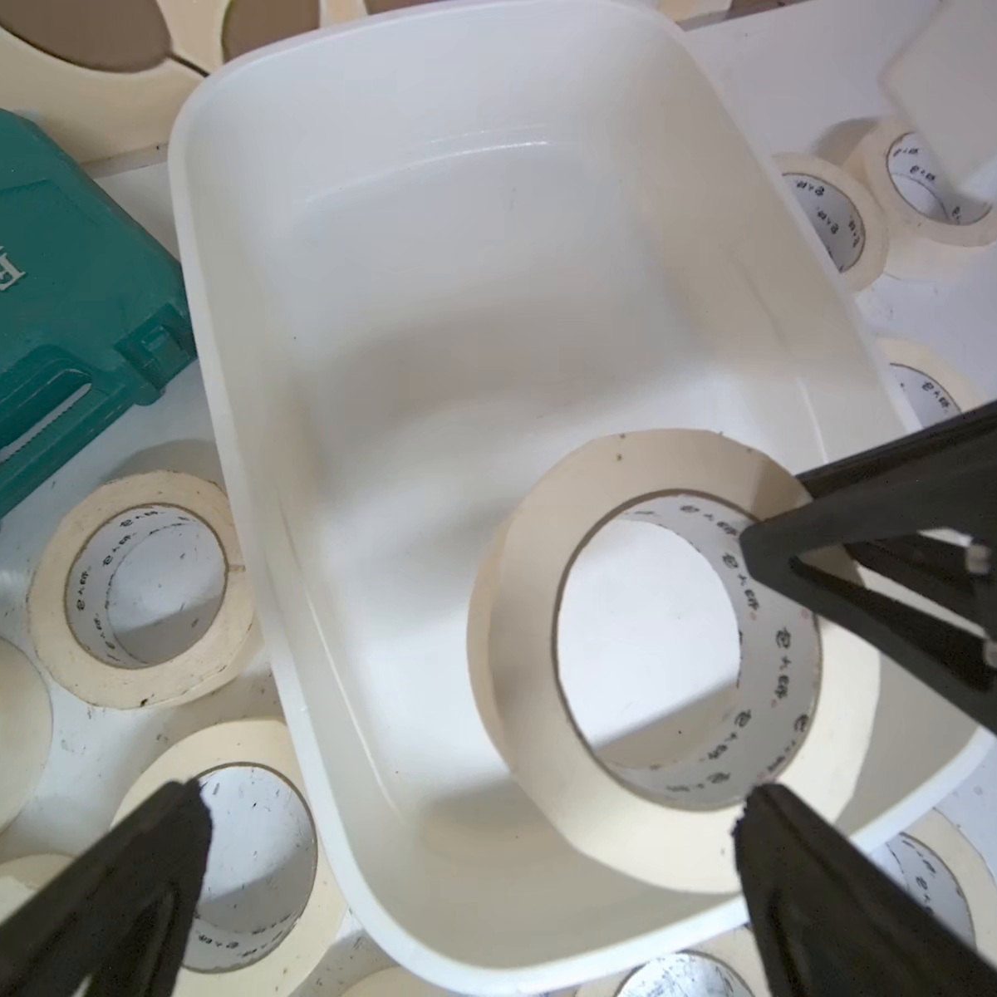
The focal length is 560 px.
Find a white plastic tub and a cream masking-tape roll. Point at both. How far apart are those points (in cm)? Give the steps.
White plastic tub: at (503, 261), depth ≈ 39.2 cm
Cream masking-tape roll: at (159, 513), depth ≈ 30.8 cm
Difference in the image plane ≈ 25.5 cm
Depth difference = 39.2 - 30.8 = 8.4 cm
Distance = sqrt(difference in the image plane^2 + depth difference^2) = sqrt(25.5^2 + 8.4^2) = 26.8 cm
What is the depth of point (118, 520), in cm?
29.9
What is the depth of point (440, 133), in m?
0.40
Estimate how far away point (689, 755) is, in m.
0.18
